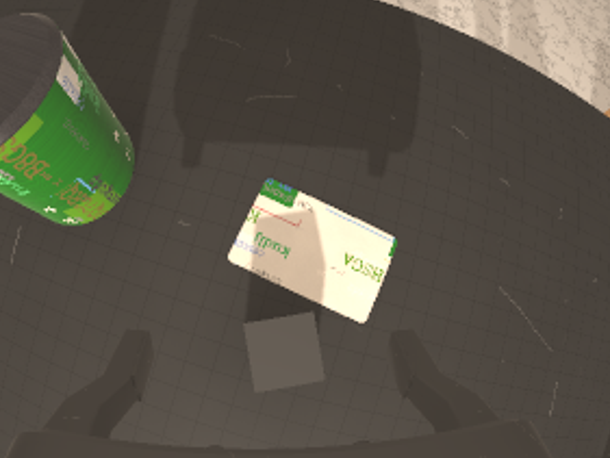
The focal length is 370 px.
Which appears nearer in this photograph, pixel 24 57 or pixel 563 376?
pixel 24 57

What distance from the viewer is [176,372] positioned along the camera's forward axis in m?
0.185

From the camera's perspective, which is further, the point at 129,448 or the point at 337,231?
the point at 337,231

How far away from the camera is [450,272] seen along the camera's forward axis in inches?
8.65

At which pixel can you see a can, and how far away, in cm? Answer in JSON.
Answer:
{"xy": [29, 122], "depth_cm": 10.1}

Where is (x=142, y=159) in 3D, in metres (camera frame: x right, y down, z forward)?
(-0.099, -0.043, 0.210)

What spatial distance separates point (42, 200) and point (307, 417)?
18.0 cm

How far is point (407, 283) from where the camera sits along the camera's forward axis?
21.4cm

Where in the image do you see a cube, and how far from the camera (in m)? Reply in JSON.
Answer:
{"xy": [283, 350], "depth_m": 0.164}

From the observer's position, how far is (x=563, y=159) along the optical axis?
0.844ft

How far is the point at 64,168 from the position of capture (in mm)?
135

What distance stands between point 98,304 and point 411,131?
0.737ft

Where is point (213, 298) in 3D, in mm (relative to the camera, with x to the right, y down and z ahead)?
(-50, 38, 197)

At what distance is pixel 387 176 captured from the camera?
0.228 meters

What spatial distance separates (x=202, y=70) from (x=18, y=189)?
148 millimetres

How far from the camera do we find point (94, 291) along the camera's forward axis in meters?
0.188

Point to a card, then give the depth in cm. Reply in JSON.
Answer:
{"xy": [313, 250], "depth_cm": 21.0}

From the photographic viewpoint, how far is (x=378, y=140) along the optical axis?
23.3 centimetres

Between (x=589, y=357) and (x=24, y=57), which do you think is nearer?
(x=24, y=57)

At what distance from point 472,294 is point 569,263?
0.329 ft
